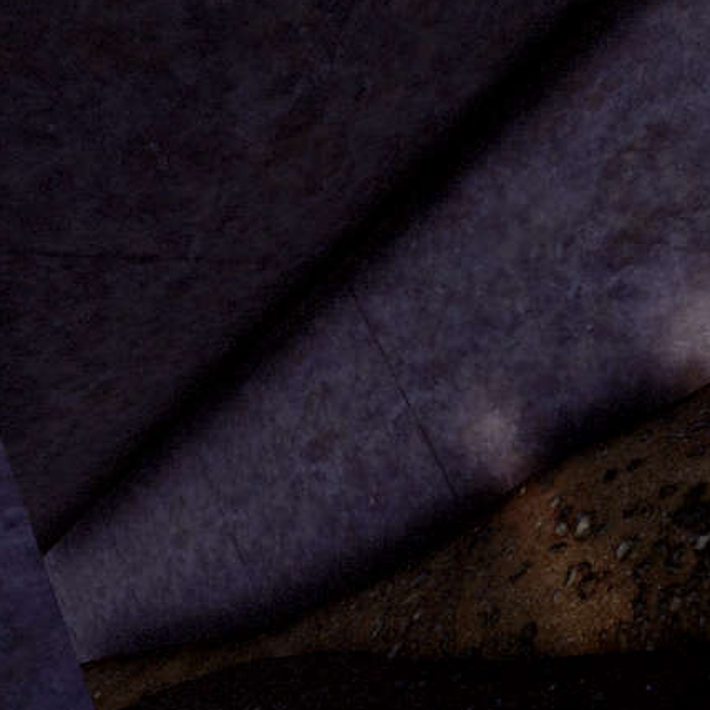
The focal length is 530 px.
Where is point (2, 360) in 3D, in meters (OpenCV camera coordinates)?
(-2.97, 0.07, 4.66)

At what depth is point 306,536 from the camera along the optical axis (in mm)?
6714

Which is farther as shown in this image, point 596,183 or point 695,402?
point 596,183

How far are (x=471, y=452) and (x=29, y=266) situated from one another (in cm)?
386

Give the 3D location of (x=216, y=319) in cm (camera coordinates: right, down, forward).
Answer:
(-145, -35, 574)

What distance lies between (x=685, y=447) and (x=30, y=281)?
440cm

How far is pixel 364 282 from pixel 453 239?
114 centimetres

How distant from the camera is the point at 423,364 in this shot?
526 cm

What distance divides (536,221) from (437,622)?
127 inches

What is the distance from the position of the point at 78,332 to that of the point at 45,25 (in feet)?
9.31

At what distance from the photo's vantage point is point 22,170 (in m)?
3.06

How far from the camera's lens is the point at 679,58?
143 inches

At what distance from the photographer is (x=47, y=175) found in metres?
3.17

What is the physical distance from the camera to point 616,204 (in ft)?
13.0

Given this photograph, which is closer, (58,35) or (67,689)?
(67,689)

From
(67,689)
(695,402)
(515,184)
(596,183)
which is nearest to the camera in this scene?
(67,689)

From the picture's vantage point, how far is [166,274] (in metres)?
4.58

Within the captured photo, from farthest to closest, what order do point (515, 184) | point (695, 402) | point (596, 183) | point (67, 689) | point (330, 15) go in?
point (515, 184) > point (596, 183) > point (695, 402) > point (330, 15) > point (67, 689)

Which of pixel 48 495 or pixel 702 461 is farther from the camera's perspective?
pixel 48 495

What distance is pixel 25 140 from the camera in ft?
9.56

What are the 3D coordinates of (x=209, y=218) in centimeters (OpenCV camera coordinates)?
(-108, -101, 415)

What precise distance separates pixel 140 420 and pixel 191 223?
14.1ft

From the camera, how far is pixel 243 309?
5.81 meters
